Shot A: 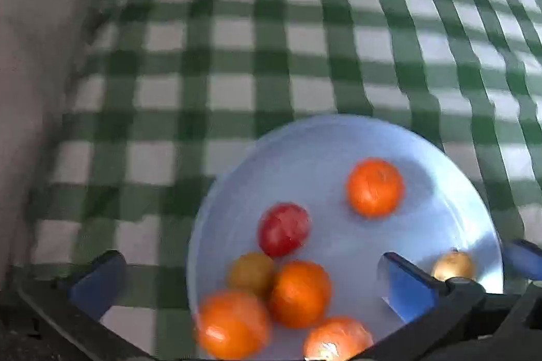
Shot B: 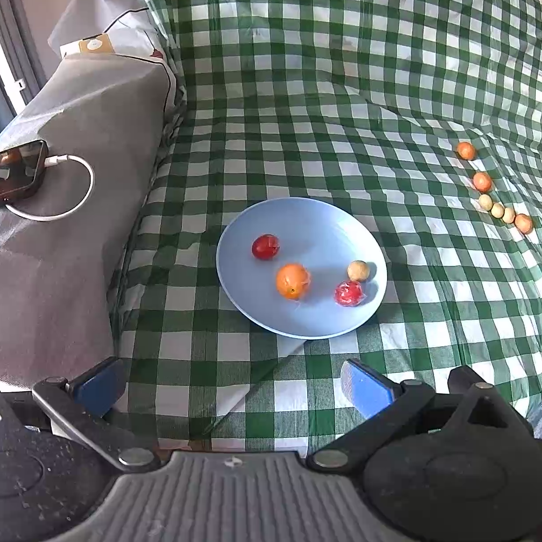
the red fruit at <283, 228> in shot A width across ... 29 mm
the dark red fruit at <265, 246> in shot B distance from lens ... 374 mm
